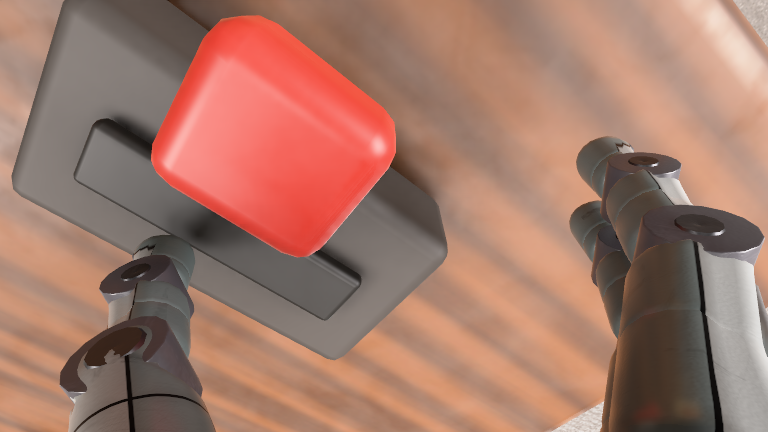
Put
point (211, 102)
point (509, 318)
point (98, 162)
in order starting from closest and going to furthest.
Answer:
point (211, 102), point (98, 162), point (509, 318)

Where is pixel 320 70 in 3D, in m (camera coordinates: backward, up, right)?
(-0.075, 0.029, -0.013)

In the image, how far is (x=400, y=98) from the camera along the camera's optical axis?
6.78 inches

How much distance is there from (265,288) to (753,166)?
9.57 inches

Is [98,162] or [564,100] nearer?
[98,162]

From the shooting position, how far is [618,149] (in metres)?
0.109

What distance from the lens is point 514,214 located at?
0.200 m

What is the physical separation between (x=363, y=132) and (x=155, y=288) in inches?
2.76

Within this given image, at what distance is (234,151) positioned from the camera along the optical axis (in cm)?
7.5

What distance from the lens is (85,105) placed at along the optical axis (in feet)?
0.412

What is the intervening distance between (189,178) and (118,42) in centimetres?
7.3

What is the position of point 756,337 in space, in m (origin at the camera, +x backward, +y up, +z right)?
(-0.050, -0.016, 0.050)

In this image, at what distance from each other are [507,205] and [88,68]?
184 mm

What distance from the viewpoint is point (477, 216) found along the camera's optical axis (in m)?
0.201

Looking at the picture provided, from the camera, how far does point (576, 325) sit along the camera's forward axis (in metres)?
0.237

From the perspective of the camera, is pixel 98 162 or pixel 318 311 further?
pixel 318 311

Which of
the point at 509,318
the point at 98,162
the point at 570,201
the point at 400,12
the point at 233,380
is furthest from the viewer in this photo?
the point at 233,380

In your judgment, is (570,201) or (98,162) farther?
(570,201)

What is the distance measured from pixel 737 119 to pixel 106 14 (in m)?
0.259

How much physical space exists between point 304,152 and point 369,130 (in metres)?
0.014

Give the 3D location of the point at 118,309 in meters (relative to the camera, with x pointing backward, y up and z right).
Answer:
(-0.094, -0.024, -0.067)

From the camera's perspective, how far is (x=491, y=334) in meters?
0.243

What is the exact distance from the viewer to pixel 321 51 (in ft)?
0.536
